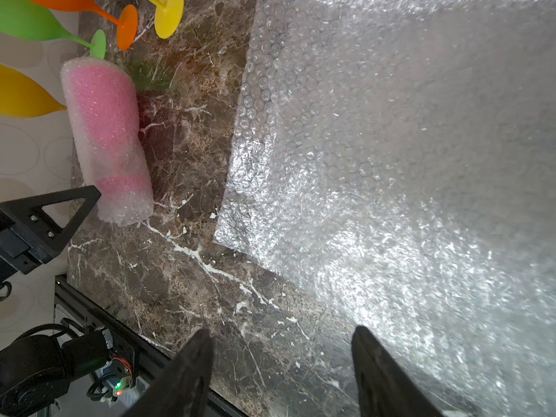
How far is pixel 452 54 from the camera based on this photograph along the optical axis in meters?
0.159

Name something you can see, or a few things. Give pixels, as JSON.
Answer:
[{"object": "pink glass", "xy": [104, 108]}]

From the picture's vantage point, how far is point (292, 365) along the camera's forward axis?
0.253 meters

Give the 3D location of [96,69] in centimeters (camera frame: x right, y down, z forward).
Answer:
(-26.0, -18.6, 33.7)

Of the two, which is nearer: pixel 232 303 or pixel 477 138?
pixel 477 138

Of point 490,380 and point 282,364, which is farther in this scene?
point 282,364

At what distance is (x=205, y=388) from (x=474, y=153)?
193mm

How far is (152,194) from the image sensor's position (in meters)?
0.390

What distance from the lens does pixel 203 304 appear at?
1.077 feet

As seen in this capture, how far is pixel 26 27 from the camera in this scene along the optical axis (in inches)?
15.75

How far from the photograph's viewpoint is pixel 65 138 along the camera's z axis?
605 mm

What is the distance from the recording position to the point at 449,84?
0.160 meters

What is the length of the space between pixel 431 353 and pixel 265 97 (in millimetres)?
257

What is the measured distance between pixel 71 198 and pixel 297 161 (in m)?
0.265

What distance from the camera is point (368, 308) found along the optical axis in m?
0.200

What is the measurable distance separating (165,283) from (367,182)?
0.337 m

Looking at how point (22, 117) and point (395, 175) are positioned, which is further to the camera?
point (22, 117)

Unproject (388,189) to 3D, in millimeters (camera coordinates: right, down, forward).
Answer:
(87, -14, 183)
